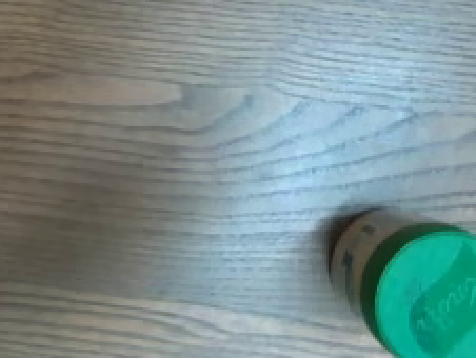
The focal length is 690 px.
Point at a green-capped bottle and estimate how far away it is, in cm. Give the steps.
Pixel: (426, 279)
Opposite edges: (394, 355), (457, 229)
Size in the image = √((457 - 394)² + (355 - 229)²) = 141 px
Real size ≈ 6.2 cm
Depth = focal length × real size / size in the image = 690 × 6.2 / 141 = 30.3 cm
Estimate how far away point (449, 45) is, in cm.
38.4
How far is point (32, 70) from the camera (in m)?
0.392
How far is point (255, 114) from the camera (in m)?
0.387
